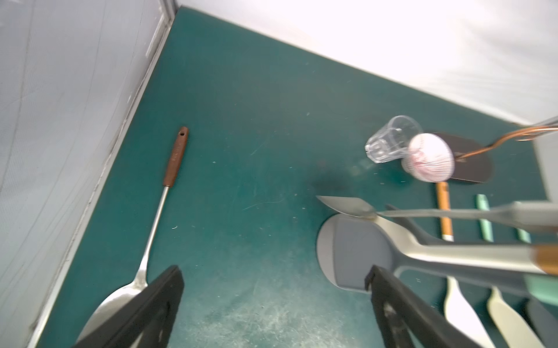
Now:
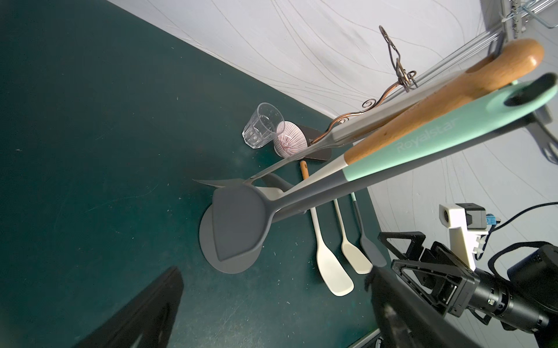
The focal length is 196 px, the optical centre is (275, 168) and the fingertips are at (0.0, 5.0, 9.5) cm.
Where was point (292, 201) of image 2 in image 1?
[432, 271]
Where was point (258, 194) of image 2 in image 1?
[385, 238]
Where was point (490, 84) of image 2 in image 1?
out of view
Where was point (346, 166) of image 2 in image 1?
[536, 270]
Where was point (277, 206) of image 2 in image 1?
[409, 264]
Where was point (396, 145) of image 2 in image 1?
out of view
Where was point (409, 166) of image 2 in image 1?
out of view
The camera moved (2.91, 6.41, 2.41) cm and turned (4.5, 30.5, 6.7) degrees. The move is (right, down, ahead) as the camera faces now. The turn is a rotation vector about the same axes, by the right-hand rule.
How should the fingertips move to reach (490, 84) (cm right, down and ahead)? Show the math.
In image 1: out of view, so can't triangulate
Depth by eye ≈ 11.3 cm
Right of the camera ≈ 12.5 cm
Down from the camera ≈ -4.5 cm
From the fingertips = (right, down, depth) - fingertips = (12.5, -4.5, 11.3) - (0.0, 5.0, 9.5) = (12.5, -9.5, 1.8) cm
Would closing now pinch that exact spot? no
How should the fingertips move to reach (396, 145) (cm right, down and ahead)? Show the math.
In image 1: out of view, so can't triangulate
Depth by eye ≈ 13.8 cm
Right of the camera = (x - centre x) · depth / focal length = (396 - 275) · 13.8 / 196 = 8.5 cm
Down from the camera = (y - centre y) · depth / focal length = (145 - 168) · 13.8 / 196 = -1.6 cm
From the fingertips = (right, down, depth) - fingertips = (8.5, -1.6, 13.8) - (0.0, 5.0, 9.5) = (8.5, -6.6, 4.3) cm
Would closing now pinch that exact spot? no
